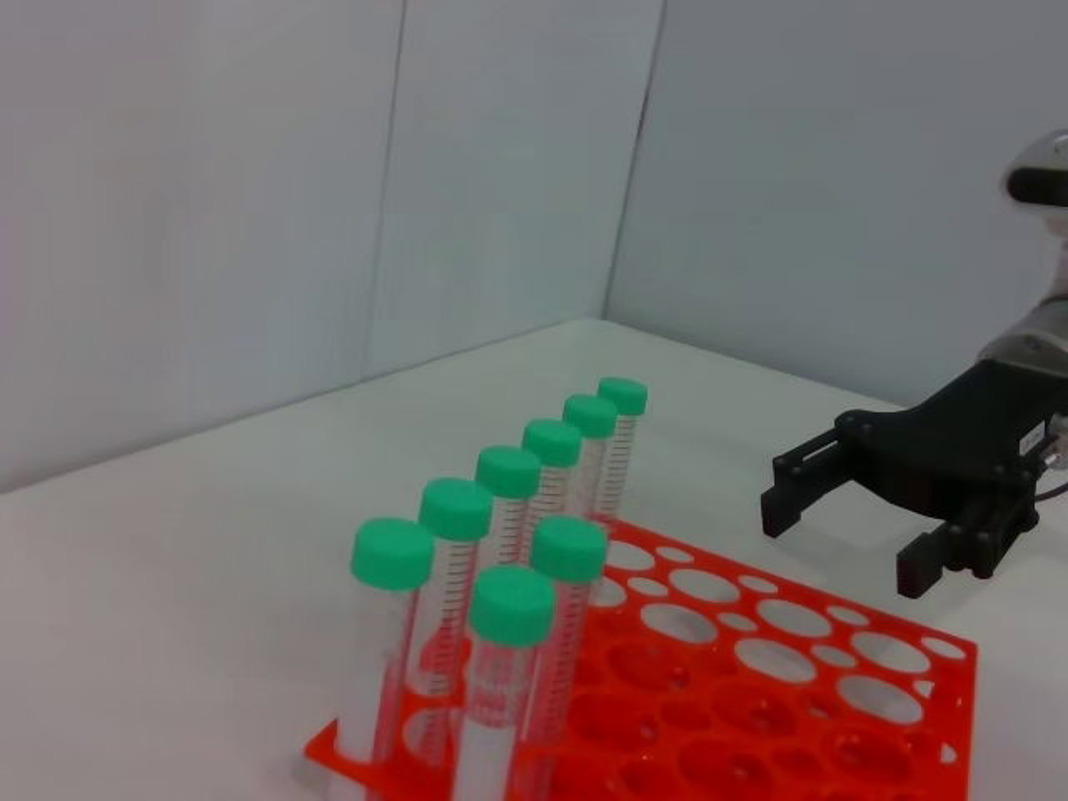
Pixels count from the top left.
More than 0.37 inches wide: is that true of the cap at (513, 601)? Answer: yep
